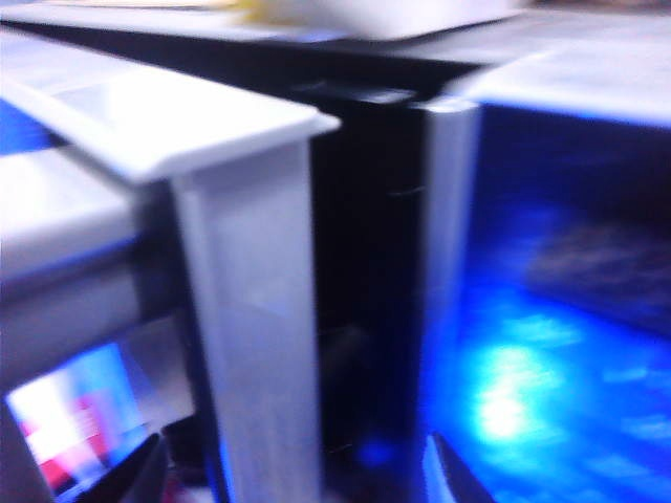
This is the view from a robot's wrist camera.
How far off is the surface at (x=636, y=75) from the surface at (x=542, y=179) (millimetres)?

approx. 37 millimetres

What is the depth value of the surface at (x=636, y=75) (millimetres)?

approx. 106 millimetres

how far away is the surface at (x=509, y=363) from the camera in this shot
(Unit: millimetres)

approx. 119 millimetres

